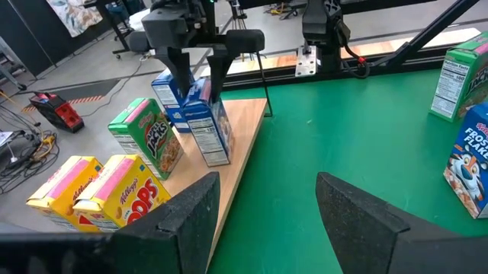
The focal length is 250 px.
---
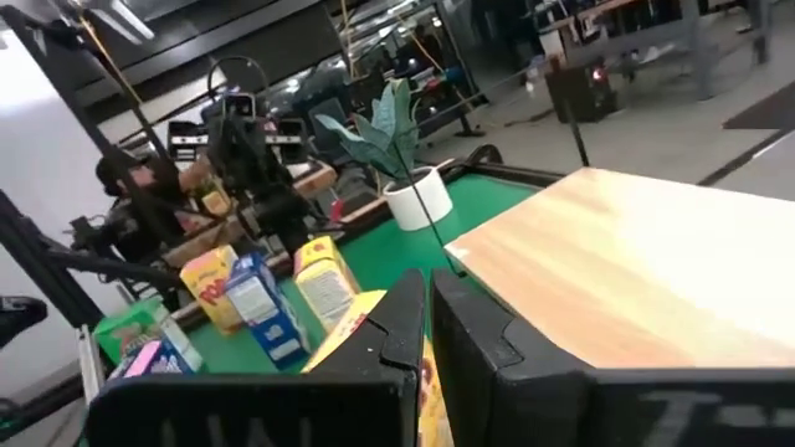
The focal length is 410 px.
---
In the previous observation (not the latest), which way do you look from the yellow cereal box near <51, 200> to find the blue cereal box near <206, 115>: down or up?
up
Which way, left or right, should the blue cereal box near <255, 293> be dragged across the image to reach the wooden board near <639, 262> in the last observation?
right
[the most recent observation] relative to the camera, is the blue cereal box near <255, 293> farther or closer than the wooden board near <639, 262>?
farther
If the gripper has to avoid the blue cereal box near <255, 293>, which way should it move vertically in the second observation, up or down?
up
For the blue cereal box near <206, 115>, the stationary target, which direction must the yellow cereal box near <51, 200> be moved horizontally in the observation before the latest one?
right
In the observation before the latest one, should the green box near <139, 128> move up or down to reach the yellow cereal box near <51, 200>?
down
